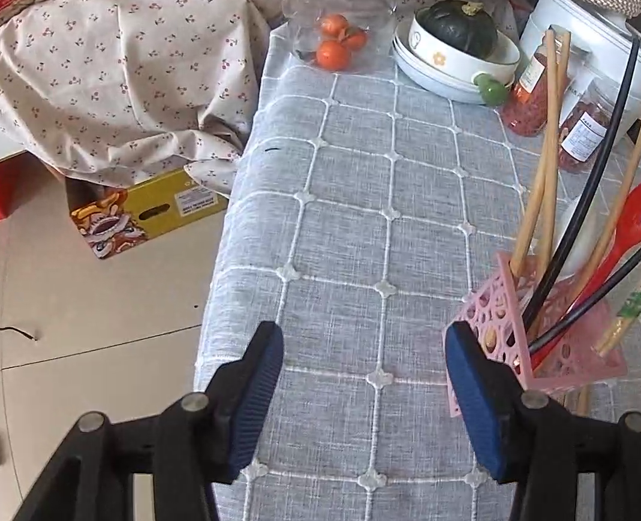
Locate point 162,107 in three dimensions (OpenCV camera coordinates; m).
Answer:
(-0.240, -0.220, 0.477)

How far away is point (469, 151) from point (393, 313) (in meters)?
0.22

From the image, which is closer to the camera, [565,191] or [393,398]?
[393,398]

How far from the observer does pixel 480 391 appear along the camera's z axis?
0.08 meters

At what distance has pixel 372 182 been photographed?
1.057 feet

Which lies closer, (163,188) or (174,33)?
(174,33)

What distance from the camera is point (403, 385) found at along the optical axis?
23.4 cm

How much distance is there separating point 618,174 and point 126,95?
0.71 m

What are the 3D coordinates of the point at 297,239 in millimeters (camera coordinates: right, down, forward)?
(-18, -16, 283)

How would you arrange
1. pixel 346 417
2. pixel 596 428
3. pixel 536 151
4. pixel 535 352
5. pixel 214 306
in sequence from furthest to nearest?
pixel 536 151 → pixel 214 306 → pixel 346 417 → pixel 535 352 → pixel 596 428

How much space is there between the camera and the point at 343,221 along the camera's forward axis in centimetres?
29.6

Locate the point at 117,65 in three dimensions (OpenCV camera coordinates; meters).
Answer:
(-0.274, -0.245, 0.381)

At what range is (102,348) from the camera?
518mm

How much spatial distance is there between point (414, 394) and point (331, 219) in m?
0.15

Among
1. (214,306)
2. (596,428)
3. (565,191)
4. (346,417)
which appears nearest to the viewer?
(596,428)

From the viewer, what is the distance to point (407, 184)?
0.33 m

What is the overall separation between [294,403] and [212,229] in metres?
0.49

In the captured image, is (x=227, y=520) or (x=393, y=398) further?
(x=393, y=398)

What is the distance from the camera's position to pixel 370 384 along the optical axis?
23.3 cm

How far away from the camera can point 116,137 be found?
1.534 feet

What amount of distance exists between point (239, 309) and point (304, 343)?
0.05 m

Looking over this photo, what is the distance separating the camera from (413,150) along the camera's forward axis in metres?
0.35

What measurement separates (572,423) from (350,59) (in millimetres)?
445
